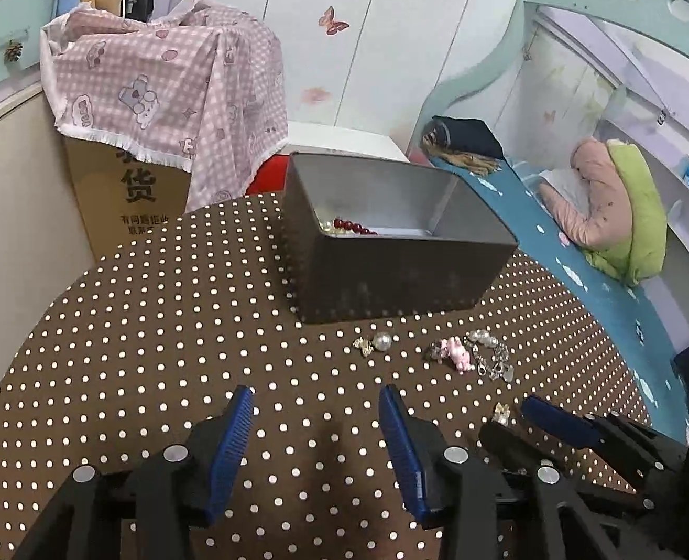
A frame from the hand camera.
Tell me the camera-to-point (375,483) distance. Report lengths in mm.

137 millimeters or so.

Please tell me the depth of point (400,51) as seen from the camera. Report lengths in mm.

Around 1153 millimeters.

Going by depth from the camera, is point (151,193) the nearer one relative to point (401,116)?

Yes

